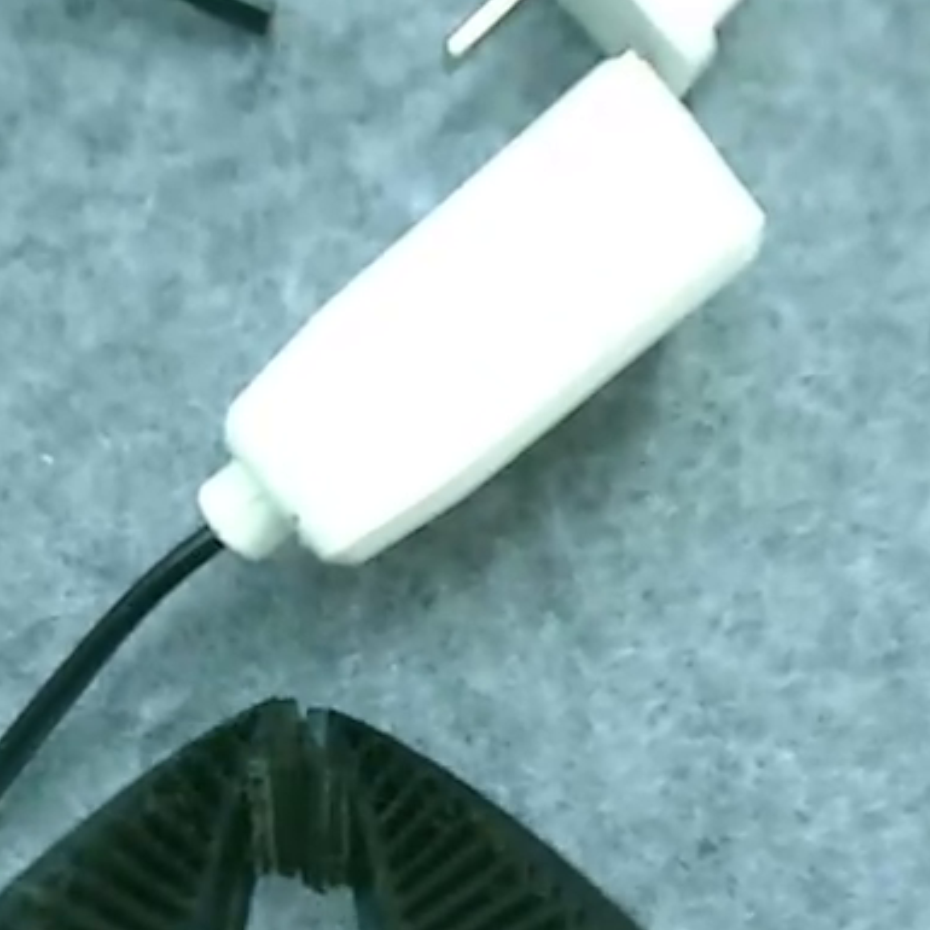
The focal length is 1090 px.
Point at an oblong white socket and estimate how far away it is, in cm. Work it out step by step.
Pixel: (489, 349)
Edges: (223, 540), (705, 138)
Span in the image = sqrt((705 - 223)**2 + (540 - 138)**2) = 628 px
Physical span ~ 5.7 cm
Distance = focal length * physical span / span in the image = 1090 * 5.7 / 628 = 9.9 cm
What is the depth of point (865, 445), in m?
0.120
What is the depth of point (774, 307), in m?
0.119
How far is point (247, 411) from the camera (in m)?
0.099
